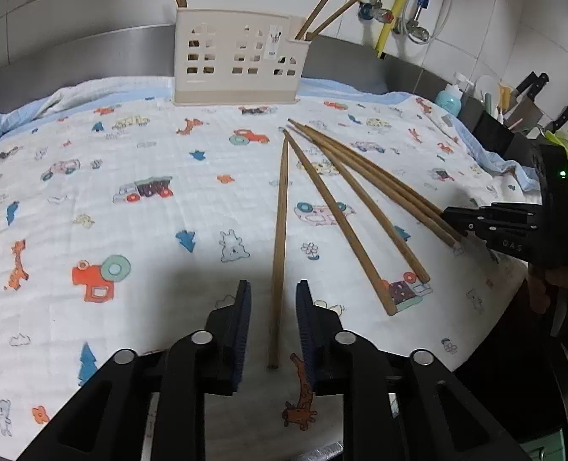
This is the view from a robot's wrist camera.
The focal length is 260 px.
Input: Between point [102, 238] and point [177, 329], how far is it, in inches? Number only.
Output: 3.6
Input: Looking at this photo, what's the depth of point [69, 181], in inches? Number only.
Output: 7.1
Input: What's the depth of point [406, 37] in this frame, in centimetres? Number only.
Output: 48.1
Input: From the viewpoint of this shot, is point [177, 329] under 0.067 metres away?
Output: no
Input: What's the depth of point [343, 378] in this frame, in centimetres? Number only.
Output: 6.4
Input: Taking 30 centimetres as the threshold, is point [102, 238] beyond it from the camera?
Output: no
